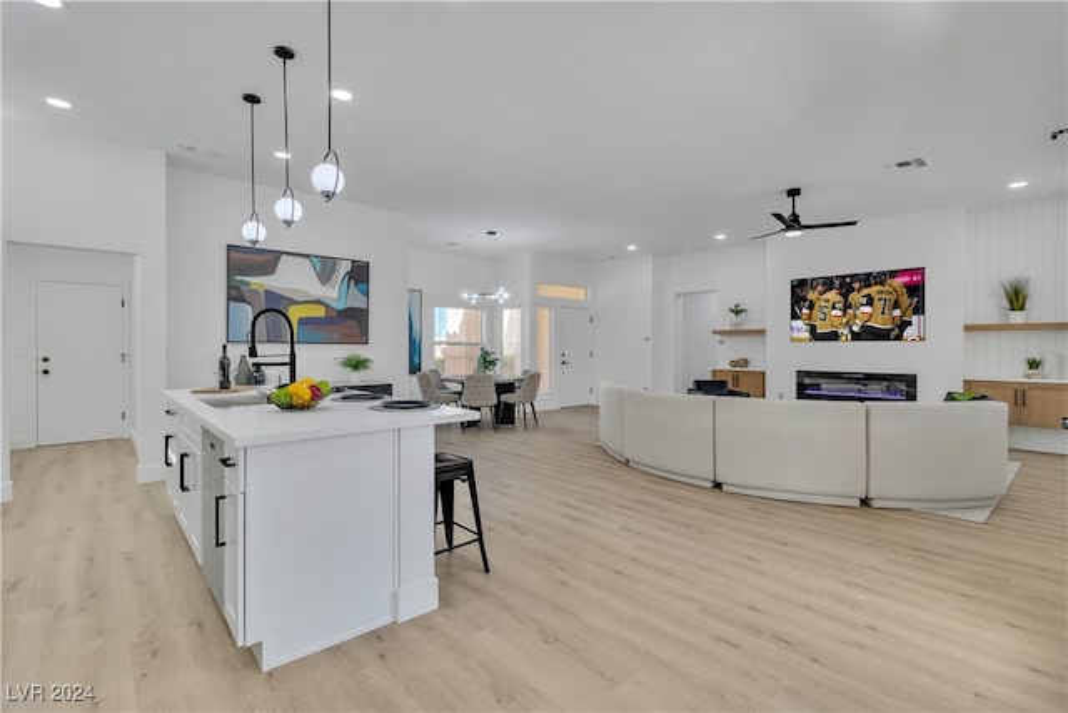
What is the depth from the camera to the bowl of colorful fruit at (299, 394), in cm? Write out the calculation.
Edge pixels: (270, 403), (328, 383)
Real size across the view ≈ 29.4 cm
Size in pixels = √((328 − 270)² + (403 − 383)²) = 61 px
Focal length ≈ 520 px
Depth = focal length × real size ÷ size in pixels = 520 × 29.4 ÷ 61 = 250.6 cm
